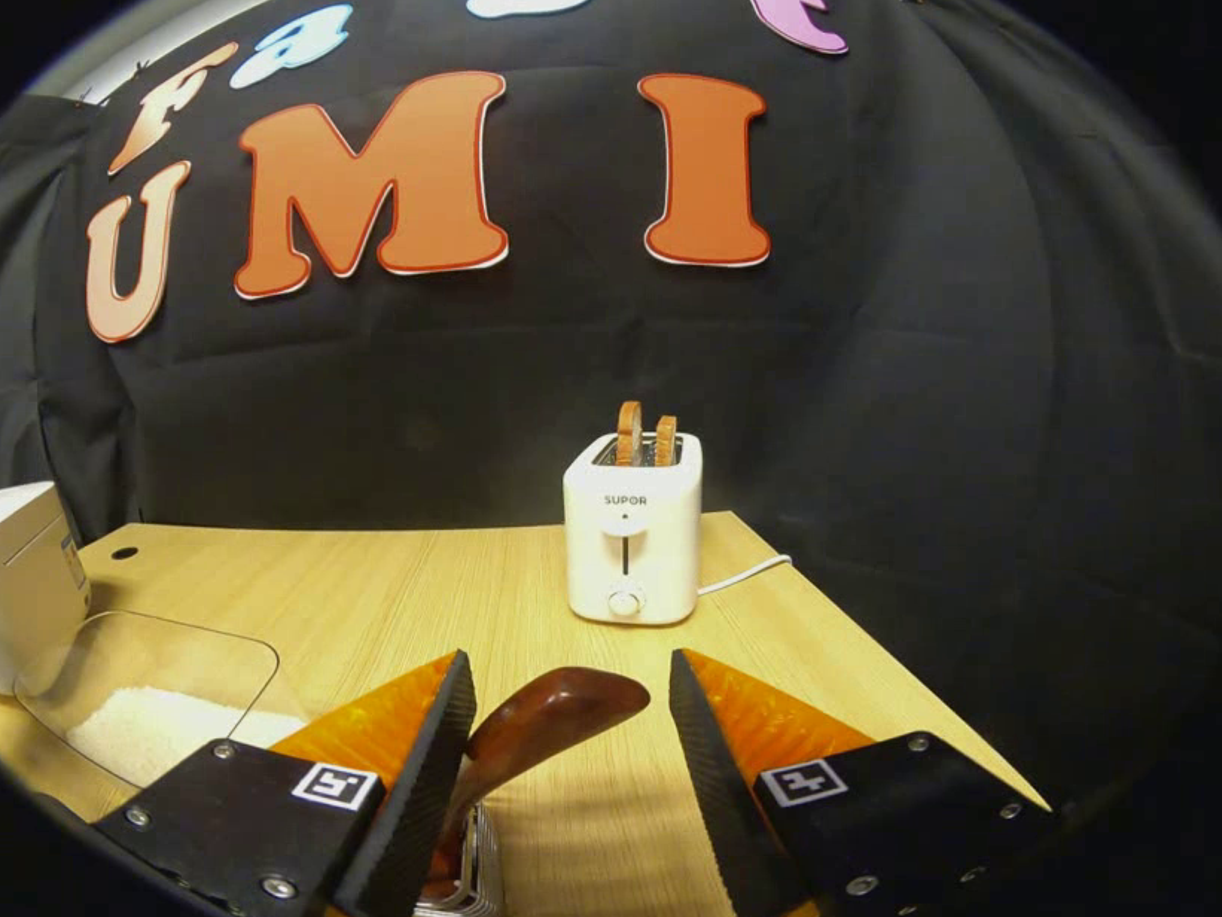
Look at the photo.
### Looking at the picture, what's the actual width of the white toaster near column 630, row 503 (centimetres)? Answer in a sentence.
The breadth of the white toaster near column 630, row 503 is about 12.0 cm.

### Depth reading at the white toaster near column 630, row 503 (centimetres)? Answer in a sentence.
The white toaster near column 630, row 503 lies at roughly 40.3 cm from the camera.

